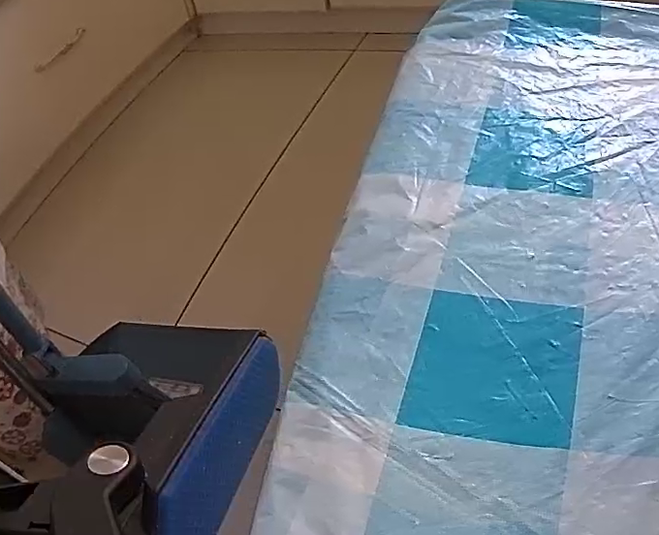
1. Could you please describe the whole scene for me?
A wrinkled, glossy cover with blue, teal and white checks fills the right side, apparently draped over a table. To its left is a beige tiled floor with pale cabinet-like fronts along the edge, one of which has a handle. A black and blue piece of equipment with a round silver knob sits in the lower left corner.
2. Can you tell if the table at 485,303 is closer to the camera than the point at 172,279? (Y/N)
Y.
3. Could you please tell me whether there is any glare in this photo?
Yes, bright light reflects off part of the shiny surface toward the upper right.
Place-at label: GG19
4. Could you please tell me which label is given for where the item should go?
GG19
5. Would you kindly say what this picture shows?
It shows a checked, plastic-looking cover over what appears to be a table, beside a tiled floor, with a dark and blue device at the lower left.
